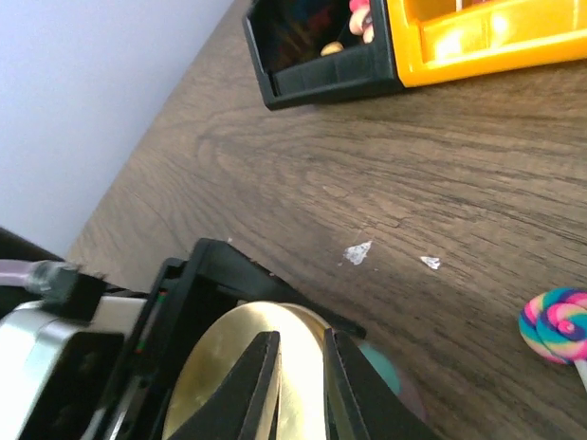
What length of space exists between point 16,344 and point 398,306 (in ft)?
0.483

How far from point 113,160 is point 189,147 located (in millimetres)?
260

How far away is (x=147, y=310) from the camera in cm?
17.9

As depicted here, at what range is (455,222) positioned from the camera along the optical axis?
17.3cm

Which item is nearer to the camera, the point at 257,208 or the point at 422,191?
the point at 422,191

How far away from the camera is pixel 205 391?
135 mm

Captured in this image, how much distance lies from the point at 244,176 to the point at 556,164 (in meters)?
0.228

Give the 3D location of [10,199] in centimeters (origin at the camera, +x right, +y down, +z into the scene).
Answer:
(-43.1, -3.1, 56.0)

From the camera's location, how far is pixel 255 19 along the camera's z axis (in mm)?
264

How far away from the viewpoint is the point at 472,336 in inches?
5.76

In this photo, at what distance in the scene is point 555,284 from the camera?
0.445ft

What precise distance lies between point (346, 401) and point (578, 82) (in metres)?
0.180

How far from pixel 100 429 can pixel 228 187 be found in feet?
0.687

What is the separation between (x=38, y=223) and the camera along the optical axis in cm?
59.0

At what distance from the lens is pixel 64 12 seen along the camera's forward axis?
53.1 cm

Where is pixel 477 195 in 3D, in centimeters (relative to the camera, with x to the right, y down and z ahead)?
(8.6, -1.1, 17.1)

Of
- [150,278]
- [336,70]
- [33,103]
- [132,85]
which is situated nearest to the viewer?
[336,70]

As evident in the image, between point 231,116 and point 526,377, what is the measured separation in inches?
13.70

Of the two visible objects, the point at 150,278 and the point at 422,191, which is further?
the point at 150,278

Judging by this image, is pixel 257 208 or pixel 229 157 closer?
pixel 257 208

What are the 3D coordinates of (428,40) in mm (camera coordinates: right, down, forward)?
(65, -87, 178)

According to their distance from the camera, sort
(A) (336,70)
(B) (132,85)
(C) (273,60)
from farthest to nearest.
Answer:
(B) (132,85)
(C) (273,60)
(A) (336,70)

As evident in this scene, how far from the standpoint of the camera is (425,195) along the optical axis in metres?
0.190
